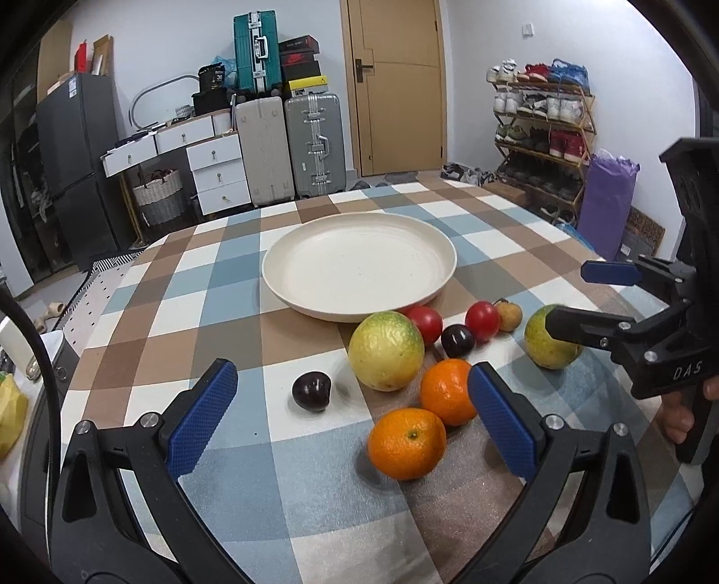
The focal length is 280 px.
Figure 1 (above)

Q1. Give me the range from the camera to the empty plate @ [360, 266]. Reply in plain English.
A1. The camera is separated from the empty plate @ [360, 266] by 29.8 centimeters.

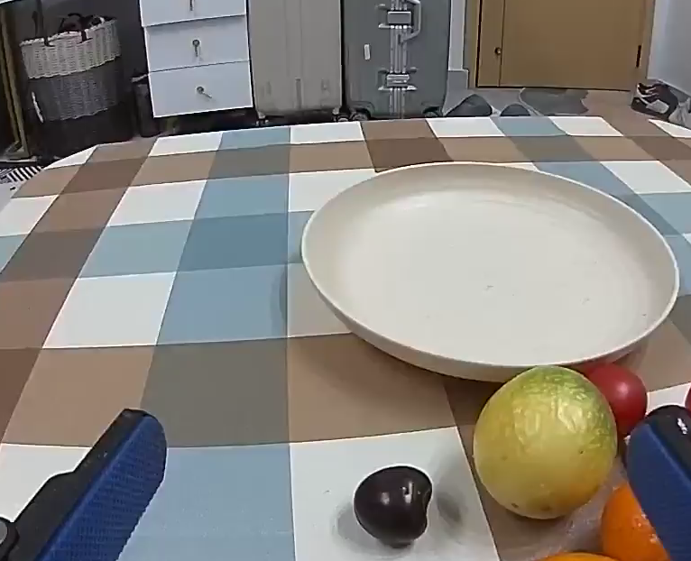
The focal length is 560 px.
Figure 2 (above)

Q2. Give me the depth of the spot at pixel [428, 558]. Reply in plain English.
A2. The distance between the lens and the spot at pixel [428, 558] is 16.5 centimeters.

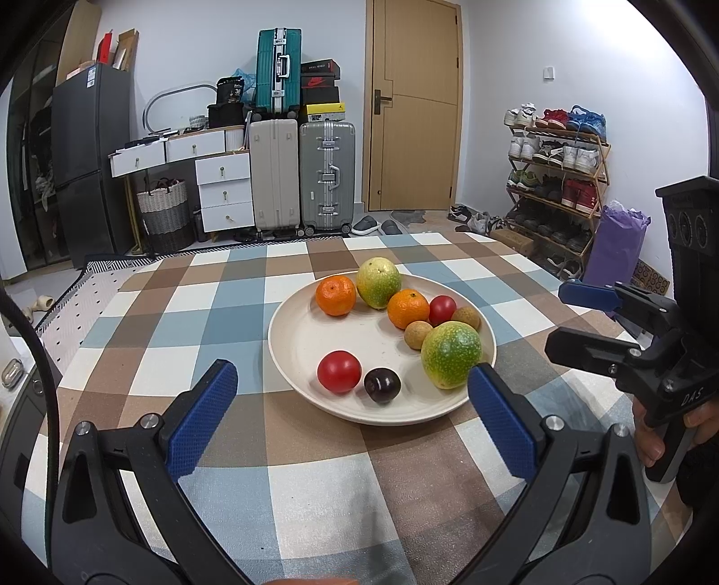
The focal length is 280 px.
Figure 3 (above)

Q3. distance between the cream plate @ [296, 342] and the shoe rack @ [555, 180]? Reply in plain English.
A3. Straight-line distance, the cream plate @ [296, 342] to the shoe rack @ [555, 180]: 174.3 centimeters.

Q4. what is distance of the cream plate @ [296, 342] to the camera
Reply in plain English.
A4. The scene depth at the cream plate @ [296, 342] is 24.3 centimeters.

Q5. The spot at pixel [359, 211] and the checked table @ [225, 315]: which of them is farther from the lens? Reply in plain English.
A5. Depth comparison of the spot at pixel [359, 211] and the checked table @ [225, 315]: the farther is the spot at pixel [359, 211].

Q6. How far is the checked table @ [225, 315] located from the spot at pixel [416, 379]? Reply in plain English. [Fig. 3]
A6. In the real scene, the checked table @ [225, 315] and the spot at pixel [416, 379] are separated by 21.0 centimeters, point to point.

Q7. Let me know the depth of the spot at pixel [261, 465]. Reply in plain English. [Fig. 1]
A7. Looking through the camera, the spot at pixel [261, 465] is about 13.2 centimeters away.

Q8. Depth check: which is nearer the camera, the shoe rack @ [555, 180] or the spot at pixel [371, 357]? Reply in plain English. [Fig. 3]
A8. Measured from the camera, the closer of the shoe rack @ [555, 180] and the spot at pixel [371, 357] is the spot at pixel [371, 357].

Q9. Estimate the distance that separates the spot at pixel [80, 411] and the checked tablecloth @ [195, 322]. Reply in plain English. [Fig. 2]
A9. The spot at pixel [80, 411] and the checked tablecloth @ [195, 322] sit about 7.7 centimeters from each other.

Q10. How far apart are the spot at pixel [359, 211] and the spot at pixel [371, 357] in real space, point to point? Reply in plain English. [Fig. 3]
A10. The spot at pixel [359, 211] and the spot at pixel [371, 357] sit about 215.7 centimeters from each other.

